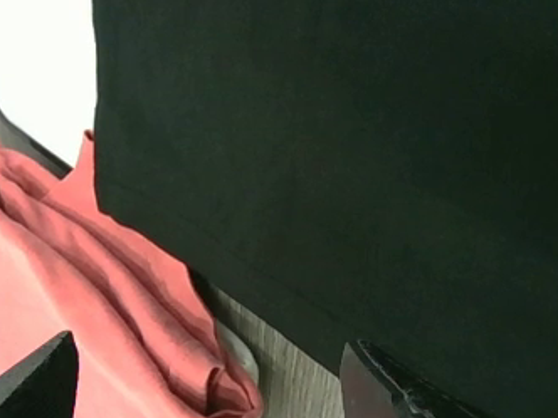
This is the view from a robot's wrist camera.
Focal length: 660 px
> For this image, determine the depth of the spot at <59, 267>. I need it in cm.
30.6 centimeters.
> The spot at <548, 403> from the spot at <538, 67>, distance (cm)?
9.3 centimeters.
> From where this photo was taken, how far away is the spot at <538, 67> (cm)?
16.0 centimeters.
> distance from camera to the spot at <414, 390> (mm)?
108 millimeters.
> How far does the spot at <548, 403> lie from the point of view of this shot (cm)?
18.7 centimeters.
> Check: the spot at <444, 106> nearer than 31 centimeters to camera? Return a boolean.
True
